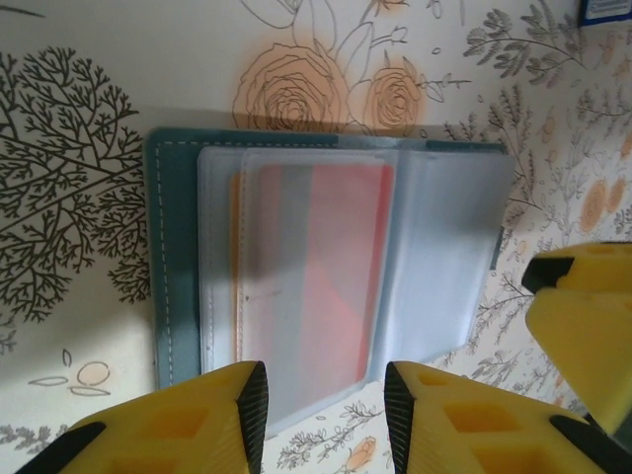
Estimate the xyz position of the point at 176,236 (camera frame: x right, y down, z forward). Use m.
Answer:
(-0.036, 0.000, 0.098)

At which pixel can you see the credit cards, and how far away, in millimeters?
[341,257], 125 millimeters

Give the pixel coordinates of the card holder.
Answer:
[178,257]

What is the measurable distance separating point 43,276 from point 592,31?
0.885 ft

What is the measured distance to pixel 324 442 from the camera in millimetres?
167

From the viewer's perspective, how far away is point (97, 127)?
3.41 inches

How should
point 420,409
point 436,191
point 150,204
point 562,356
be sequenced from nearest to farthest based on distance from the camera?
point 420,409, point 150,204, point 562,356, point 436,191

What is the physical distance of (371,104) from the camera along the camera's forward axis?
0.429 feet

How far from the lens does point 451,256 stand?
0.533ft

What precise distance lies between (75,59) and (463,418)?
0.106 m

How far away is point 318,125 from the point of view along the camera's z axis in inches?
4.76

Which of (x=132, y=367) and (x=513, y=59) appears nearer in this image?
(x=132, y=367)

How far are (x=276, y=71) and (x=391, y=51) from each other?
0.045 m

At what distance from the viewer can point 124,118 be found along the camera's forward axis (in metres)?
0.089

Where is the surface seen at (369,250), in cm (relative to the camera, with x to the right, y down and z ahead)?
(1.7, 0.4, 13.3)

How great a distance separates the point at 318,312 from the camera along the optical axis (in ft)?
0.414

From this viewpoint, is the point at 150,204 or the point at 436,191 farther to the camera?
the point at 436,191

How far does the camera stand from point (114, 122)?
3.47 inches

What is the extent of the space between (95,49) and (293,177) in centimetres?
5.3
